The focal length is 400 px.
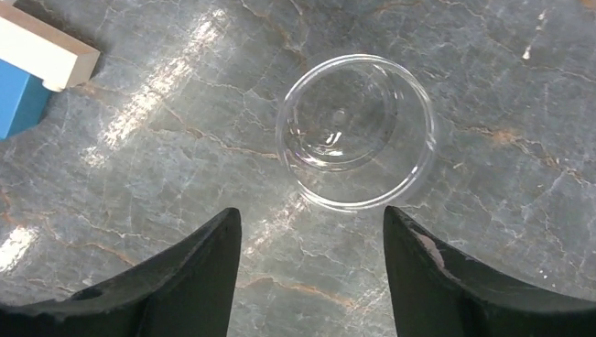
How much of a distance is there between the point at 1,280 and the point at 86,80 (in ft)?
0.498

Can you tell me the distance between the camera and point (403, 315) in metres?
0.114

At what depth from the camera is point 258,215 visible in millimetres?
272

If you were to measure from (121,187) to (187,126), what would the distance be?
0.059 m

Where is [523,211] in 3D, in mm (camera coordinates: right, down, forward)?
(171, 32, 292)

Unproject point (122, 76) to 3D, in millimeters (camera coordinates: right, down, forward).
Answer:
(-102, -54, 234)

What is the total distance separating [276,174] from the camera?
0.864 ft

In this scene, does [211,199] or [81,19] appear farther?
[211,199]

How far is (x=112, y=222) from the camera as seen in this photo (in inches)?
10.36

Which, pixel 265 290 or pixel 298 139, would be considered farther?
pixel 265 290

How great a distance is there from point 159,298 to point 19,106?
186mm

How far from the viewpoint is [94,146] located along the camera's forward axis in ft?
0.806

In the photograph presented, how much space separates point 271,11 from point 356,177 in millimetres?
119

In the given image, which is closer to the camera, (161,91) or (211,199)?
(161,91)

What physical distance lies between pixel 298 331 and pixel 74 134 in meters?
0.209

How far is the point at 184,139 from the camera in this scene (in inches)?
9.82

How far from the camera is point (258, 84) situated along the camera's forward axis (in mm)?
243

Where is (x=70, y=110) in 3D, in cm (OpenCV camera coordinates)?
(-13.4, -3.4, 23.7)

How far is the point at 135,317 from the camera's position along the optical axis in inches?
2.50

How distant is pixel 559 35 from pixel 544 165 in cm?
9.1

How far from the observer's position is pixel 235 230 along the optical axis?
13.8 centimetres
